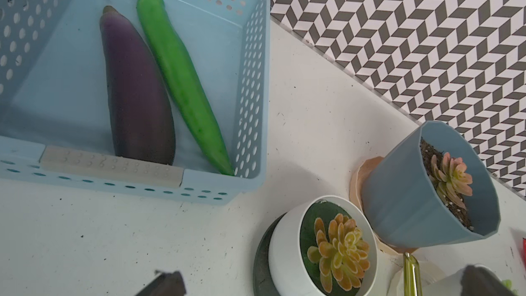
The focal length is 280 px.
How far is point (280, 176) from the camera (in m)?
0.368
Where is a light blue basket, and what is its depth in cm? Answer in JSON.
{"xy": [5, 97], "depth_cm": 24.6}
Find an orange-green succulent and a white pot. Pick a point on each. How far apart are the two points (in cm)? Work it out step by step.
Orange-green succulent: pixel (340, 251), depth ≈ 26.6 cm
White pot: pixel (298, 292), depth ≈ 25.1 cm
Difference across the image ≈ 4.8 cm
Depth difference = 26.6 - 25.1 = 1.5 cm
Distance = sqrt(difference across the image^2 + depth difference^2) = sqrt(4.8^2 + 1.5^2) = 5.0 cm
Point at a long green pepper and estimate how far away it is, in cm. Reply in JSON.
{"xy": [173, 57], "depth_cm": 33.1}
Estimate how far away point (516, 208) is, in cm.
66.3
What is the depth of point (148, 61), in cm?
30.4
